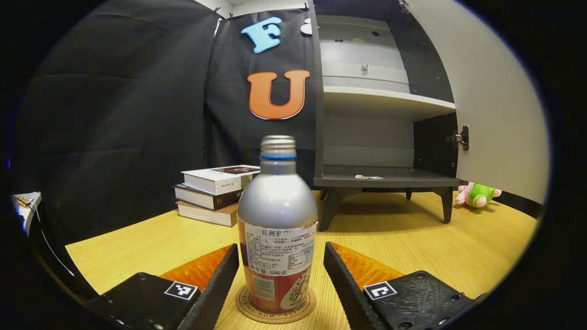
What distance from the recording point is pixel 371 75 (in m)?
0.522

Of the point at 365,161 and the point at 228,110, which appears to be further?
the point at 228,110

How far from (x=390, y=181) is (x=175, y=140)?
81.4 centimetres

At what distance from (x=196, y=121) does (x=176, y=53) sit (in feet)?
1.447

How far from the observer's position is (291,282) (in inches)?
4.53

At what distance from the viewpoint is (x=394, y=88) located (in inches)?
20.25

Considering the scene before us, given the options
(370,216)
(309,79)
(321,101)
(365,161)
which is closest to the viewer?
(321,101)

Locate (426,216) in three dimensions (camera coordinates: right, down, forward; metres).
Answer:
(0.369, 0.160, 0.385)

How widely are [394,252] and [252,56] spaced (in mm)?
1064

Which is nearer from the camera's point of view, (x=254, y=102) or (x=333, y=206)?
(x=333, y=206)

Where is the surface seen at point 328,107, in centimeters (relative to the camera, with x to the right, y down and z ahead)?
(8.9, -16.6, 43.8)

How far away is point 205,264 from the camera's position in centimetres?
9.9

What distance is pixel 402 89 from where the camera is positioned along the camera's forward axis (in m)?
0.509

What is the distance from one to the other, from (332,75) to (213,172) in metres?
0.516

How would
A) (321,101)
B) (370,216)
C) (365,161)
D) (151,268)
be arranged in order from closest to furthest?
1. (151,268)
2. (321,101)
3. (370,216)
4. (365,161)

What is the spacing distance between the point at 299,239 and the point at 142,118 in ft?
2.630

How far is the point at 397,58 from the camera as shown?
496mm

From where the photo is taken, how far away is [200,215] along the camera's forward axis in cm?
37.8

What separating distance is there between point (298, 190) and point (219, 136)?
0.806m

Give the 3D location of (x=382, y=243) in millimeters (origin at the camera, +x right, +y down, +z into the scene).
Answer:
(173, 172, 291)

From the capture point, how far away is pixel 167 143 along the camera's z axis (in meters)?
0.648

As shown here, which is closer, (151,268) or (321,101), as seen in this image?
(151,268)

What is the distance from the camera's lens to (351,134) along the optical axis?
55.9 centimetres
